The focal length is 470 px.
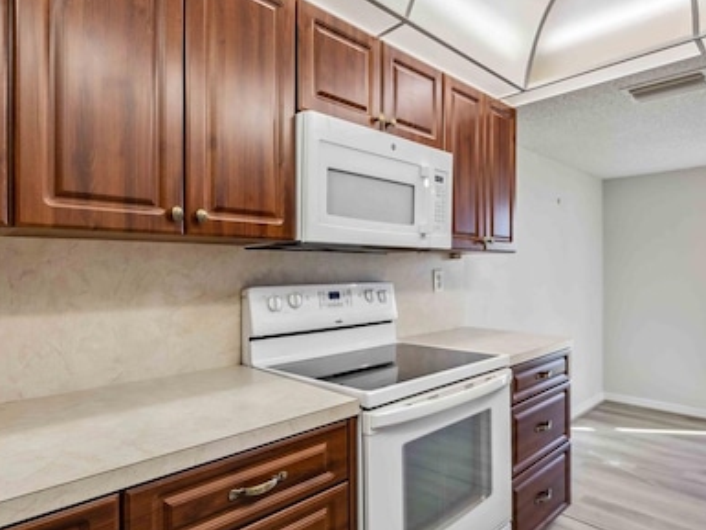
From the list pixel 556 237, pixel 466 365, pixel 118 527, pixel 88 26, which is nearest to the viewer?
pixel 118 527

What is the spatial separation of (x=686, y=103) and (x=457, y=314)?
5.56 feet

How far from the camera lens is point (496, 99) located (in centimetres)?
240

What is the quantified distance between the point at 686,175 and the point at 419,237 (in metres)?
3.59

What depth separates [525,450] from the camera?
206 cm

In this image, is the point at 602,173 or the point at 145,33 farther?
the point at 602,173

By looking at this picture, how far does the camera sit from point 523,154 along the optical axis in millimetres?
3521

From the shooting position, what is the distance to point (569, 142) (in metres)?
3.31

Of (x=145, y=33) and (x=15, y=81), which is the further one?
(x=145, y=33)

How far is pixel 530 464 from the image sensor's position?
211 cm

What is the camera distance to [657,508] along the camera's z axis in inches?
102

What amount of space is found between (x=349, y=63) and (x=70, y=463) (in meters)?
1.44

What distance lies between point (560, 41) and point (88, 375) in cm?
242

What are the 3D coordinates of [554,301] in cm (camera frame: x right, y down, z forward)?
(166, 30, 386)

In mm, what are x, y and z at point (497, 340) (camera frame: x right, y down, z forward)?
(726, 374, 2359)

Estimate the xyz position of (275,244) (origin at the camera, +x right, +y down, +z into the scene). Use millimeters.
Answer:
(-267, -71, 1659)

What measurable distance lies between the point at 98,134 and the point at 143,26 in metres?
0.31

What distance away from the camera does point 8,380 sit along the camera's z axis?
1.28 m

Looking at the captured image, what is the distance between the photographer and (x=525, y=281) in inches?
137

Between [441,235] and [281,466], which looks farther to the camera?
[441,235]

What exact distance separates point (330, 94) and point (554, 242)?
2855 mm

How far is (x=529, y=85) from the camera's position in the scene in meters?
2.43

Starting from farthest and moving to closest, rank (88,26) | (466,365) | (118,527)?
(466,365)
(88,26)
(118,527)
